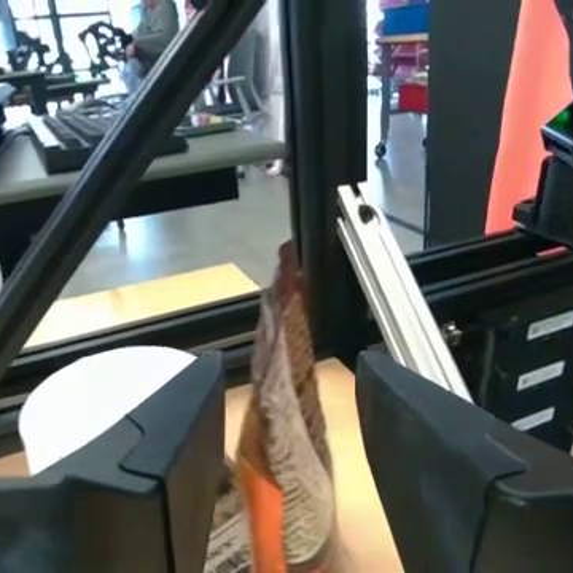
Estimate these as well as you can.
Would pulling the white-lidded jar at (109, 408) to the left bring it closer to the centre of the photo? -> No.
Tap the brown crinkled packet at (282, 417) on its side nearest the white-lidded jar at (109, 408). Does it scoot left or right as the camera sees it? -> Right.
